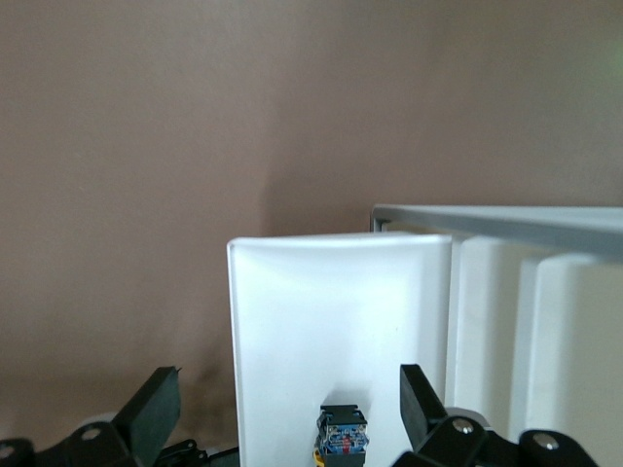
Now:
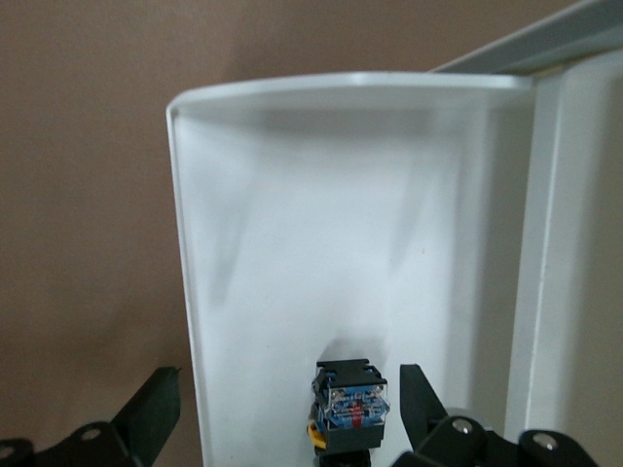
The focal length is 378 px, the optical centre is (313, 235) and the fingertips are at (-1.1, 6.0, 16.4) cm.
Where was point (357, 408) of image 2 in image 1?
[346, 440]
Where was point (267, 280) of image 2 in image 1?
[288, 349]
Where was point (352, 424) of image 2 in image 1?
[343, 451]
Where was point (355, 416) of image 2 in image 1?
[345, 446]
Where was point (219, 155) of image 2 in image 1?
[262, 271]
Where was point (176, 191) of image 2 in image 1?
[234, 293]
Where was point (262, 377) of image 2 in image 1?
[282, 415]
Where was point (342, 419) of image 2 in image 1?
[335, 447]
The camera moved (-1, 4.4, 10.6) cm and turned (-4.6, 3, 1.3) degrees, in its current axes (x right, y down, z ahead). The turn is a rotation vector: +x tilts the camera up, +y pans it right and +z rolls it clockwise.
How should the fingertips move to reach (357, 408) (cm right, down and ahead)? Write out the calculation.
Same point in image 1: (346, 440)
Lens distortion: small
Corrected for the turn = (346, 440) rotated by (4.6, -3, -1.3) degrees = (329, 401)
Disparity in x = 329 - 357 = -28 px
Pixels from centre = 329 - 313 = 16 px
Depth = (focal length * move right - pixels from centre * move ahead) / disparity = (378 * (-1) - 16 * 10.6) / (-28) = (-378 - 169.6) / (-28) = -547.6 / (-28) = 19.6 cm
Right of the camera = (x - centre x) * depth / focal length = (357 - 313) * 19.6 / 378 = 2.3 cm
Down from the camera = (y - centre y) * depth / focal length = (408 - 235) * 19.6 / 378 = 9.0 cm
From the fingertips = (right, down, depth) - fingertips = (2.3, 9.0, 19.6) - (-1.1, 6.0, 16.4) = (3.4, 3.0, 3.2) cm
Between the fingers? no
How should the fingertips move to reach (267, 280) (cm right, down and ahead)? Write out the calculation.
Same point in image 1: (288, 349)
Lens distortion: small
Corrected for the turn = (288, 349) rotated by (4.6, -3, -1.3) degrees = (271, 318)
Disparity in y = 318 - 280 = 38 px
Pixels from centre = 318 - 235 = 83 px
Depth = (focal length * move down - pixels from centre * move ahead) / disparity = (378 * 4.4 - 83 * 10.6) / 38 = (1663.2 - 879.8) / 38 = 783.4 / 38 = 20.6 cm
Right of the camera = (x - centre x) * depth / focal length = (267 - 313) * 20.6 / 378 = -2.5 cm
Down from the camera = (y - centre y) * depth / focal length = (280 - 235) * 20.6 / 378 = 2.5 cm
From the fingertips = (right, down, depth) - fingertips = (-2.5, 2.5, 20.6) - (-1.1, 6.0, 16.4) = (-1.4, -3.5, 4.2) cm
Between the fingers? no
